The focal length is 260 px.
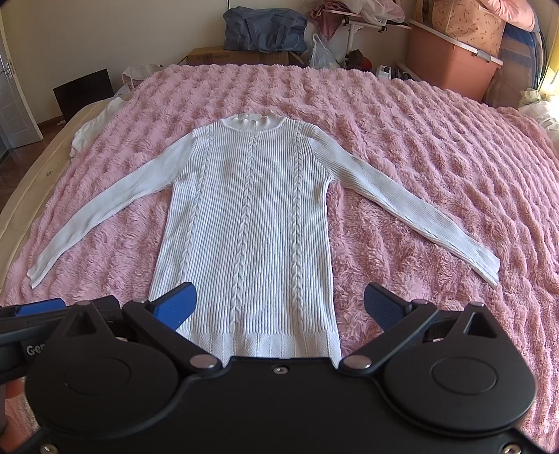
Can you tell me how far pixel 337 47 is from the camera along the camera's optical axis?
4.822 feet

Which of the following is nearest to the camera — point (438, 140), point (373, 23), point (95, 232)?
point (95, 232)

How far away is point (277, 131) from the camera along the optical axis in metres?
0.627

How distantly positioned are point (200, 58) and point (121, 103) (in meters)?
0.905

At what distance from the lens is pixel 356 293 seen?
38.8 centimetres

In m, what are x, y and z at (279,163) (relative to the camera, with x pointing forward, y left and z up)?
(0.556, 0.002, 0.132)

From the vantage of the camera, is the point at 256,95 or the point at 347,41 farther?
the point at 347,41

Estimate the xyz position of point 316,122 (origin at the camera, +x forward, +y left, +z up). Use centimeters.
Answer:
(65.1, -9.5, 27.2)

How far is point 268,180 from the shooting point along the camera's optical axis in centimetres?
52.8

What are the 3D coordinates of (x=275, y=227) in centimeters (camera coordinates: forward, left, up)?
(46.2, 1.0, -0.5)

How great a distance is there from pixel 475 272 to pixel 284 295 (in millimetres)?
380

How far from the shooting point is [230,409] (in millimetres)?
42

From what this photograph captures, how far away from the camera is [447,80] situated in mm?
1073

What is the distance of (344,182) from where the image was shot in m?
0.535

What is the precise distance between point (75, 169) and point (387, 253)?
0.833 meters

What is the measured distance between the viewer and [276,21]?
1.241m

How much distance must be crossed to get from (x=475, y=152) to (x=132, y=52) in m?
2.251

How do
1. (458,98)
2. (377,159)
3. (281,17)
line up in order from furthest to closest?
(281,17), (458,98), (377,159)

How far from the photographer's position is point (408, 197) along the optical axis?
500 millimetres

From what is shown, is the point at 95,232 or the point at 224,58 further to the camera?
the point at 224,58

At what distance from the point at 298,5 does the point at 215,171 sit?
156.6cm

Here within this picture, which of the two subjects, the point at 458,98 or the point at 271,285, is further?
the point at 458,98

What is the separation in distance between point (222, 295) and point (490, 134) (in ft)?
3.416
